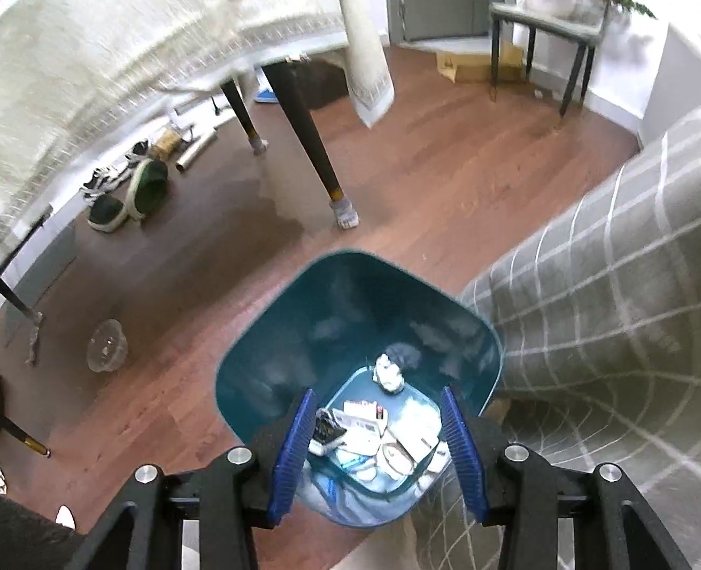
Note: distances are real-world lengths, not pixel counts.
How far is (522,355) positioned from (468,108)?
1163 mm

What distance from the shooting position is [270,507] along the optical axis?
61 millimetres

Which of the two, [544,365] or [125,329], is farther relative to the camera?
[125,329]

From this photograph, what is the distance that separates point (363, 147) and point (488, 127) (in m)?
0.454

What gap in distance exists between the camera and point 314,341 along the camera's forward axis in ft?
1.391

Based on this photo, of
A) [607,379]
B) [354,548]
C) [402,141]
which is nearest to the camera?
[607,379]

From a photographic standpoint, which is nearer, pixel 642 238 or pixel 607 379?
pixel 642 238

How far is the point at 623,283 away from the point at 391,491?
1.463 feet

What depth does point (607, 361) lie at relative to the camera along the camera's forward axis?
0.140 metres

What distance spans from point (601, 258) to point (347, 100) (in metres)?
1.317

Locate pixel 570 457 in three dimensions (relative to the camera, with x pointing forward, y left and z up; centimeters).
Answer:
(13.9, -12.6, -9.9)

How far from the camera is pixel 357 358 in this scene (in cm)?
53.6

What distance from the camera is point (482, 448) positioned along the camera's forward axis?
2.97 inches

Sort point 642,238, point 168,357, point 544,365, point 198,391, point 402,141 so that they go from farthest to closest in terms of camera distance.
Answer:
point 402,141 → point 168,357 → point 198,391 → point 544,365 → point 642,238

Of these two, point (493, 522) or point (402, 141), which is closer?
point (493, 522)

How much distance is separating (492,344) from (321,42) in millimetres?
424

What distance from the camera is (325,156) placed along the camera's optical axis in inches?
24.85

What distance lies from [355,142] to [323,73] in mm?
399

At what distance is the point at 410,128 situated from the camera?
1010 mm

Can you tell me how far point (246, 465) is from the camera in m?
0.071

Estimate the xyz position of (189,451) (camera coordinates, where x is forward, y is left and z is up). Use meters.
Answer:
(0.517, 0.316, -0.310)

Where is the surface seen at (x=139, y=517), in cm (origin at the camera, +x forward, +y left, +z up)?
(4.8, 4.9, -5.0)

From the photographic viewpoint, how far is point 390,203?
31.51 inches
